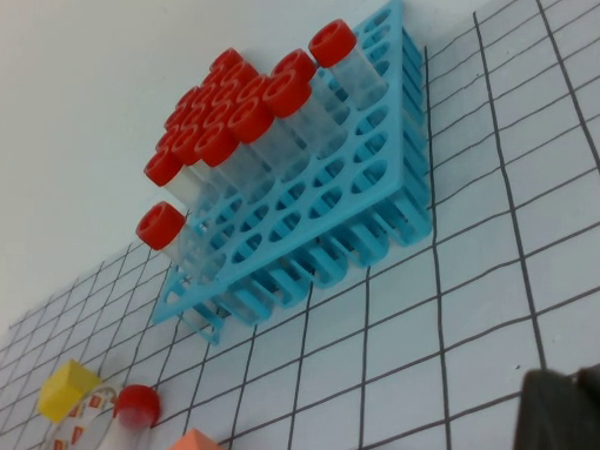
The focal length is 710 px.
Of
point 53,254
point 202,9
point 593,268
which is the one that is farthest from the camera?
point 53,254

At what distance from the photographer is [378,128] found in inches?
16.65

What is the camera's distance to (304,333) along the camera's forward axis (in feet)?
1.379

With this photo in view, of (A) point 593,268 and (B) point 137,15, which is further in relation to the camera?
(B) point 137,15

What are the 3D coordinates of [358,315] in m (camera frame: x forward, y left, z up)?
(0.397, -0.032, -0.051)

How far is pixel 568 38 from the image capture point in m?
0.441

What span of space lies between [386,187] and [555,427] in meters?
0.283

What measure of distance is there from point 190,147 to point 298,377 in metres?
0.177

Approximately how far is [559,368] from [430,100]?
10.09 inches

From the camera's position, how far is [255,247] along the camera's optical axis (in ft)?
1.477

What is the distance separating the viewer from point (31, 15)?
0.606m

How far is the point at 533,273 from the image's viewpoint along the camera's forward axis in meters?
0.334

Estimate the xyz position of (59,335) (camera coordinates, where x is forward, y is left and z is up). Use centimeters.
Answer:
(71.3, 24.3, -11.2)

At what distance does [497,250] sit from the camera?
0.358 m

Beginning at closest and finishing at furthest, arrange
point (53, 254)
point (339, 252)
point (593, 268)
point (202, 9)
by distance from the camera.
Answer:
point (593, 268), point (339, 252), point (202, 9), point (53, 254)

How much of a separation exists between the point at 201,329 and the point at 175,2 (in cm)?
27.4

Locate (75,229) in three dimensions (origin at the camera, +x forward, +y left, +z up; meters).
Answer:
(0.758, 0.240, -0.005)

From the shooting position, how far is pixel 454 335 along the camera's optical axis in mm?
339

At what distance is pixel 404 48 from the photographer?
52.5cm

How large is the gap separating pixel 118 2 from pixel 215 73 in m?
0.111

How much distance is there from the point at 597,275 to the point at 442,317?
0.245ft

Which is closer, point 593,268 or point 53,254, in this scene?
point 593,268

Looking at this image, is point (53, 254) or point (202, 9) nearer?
point (202, 9)
